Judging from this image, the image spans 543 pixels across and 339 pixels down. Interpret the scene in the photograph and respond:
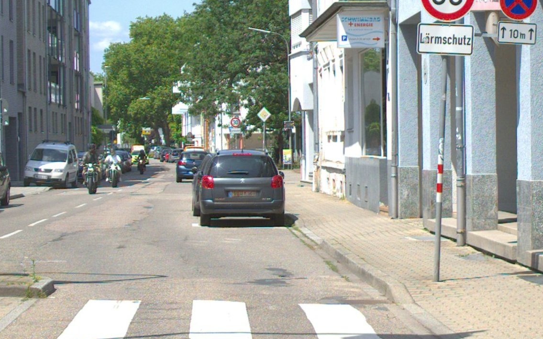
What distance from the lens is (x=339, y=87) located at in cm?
4846

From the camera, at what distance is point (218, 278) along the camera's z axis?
1937 cm

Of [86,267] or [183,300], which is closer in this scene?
[183,300]

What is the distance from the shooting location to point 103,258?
2235 cm

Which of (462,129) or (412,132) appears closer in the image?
(462,129)

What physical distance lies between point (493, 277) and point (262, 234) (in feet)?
36.8

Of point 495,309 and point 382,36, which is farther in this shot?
point 382,36

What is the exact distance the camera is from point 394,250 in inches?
907

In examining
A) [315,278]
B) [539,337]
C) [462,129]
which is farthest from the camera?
[462,129]

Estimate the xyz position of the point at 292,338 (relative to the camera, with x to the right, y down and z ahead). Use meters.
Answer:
(0.17, 1.38, 13.47)

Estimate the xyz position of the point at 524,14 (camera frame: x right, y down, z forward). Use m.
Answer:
(2.64, -1.60, 17.04)

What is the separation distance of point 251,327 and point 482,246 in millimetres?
9536

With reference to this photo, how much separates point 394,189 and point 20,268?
1420 cm

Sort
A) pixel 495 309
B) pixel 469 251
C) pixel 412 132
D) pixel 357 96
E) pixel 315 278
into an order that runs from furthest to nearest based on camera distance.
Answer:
1. pixel 357 96
2. pixel 412 132
3. pixel 469 251
4. pixel 315 278
5. pixel 495 309

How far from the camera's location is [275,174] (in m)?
31.8

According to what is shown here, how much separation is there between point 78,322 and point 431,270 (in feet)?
19.6

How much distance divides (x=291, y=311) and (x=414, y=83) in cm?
1567

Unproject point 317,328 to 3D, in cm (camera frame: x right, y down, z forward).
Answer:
(40, 135, 1401)

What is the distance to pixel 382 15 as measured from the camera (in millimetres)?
31387

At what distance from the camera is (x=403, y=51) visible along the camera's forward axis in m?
31.4

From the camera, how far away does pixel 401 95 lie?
31551 millimetres

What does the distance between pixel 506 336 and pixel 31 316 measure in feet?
13.8

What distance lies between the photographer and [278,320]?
14617mm
